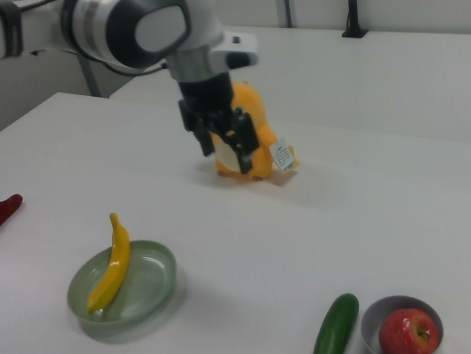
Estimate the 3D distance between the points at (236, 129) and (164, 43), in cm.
17.4
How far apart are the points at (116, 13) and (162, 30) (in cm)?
5.6
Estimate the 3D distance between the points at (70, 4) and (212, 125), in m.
0.251
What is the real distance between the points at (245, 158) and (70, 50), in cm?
28.3
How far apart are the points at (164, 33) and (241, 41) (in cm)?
13.2
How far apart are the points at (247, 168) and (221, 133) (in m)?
0.069
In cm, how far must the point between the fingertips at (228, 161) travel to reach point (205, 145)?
4.8
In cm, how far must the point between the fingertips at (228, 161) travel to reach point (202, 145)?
5.0
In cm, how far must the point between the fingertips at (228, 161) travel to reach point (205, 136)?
5.5
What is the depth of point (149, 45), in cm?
64.1
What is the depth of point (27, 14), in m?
0.648
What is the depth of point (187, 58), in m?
0.722
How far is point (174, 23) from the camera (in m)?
0.657
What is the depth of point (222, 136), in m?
0.804
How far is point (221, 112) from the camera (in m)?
0.787
